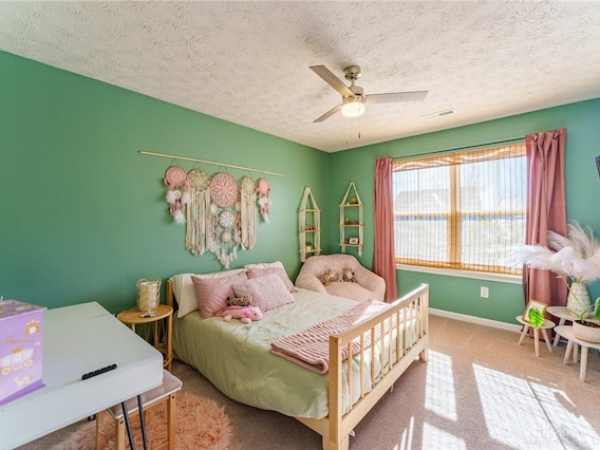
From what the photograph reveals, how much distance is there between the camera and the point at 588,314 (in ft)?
7.71

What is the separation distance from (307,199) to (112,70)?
2875 millimetres

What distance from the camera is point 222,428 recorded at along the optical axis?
1750 mm

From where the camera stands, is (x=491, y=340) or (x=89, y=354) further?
(x=491, y=340)

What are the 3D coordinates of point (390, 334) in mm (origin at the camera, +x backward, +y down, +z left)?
(-2008, 855, -709)

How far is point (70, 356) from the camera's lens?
1168 mm

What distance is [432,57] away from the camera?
1.95 metres

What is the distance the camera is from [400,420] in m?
1.79

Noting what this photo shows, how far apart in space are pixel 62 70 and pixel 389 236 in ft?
13.2

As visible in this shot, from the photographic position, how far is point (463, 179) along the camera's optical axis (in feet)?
11.2

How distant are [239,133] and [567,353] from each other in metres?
4.13

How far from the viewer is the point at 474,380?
220 cm

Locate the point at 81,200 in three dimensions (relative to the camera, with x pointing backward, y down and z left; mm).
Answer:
(-2225, -209, 1836)

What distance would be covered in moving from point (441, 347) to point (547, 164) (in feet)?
7.63

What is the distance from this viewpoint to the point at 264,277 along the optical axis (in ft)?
9.43

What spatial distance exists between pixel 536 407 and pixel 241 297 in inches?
98.6

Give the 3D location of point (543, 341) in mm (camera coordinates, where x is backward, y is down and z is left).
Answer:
(-2819, 1299, -2712)

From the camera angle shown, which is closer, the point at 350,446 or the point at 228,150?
the point at 350,446

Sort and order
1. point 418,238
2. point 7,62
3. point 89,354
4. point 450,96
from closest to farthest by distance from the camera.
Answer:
point 89,354 < point 7,62 < point 450,96 < point 418,238

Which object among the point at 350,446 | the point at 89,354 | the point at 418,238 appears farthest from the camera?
the point at 418,238

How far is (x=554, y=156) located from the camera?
2733 mm

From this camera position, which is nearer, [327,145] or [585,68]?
[585,68]

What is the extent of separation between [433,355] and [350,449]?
4.91 feet
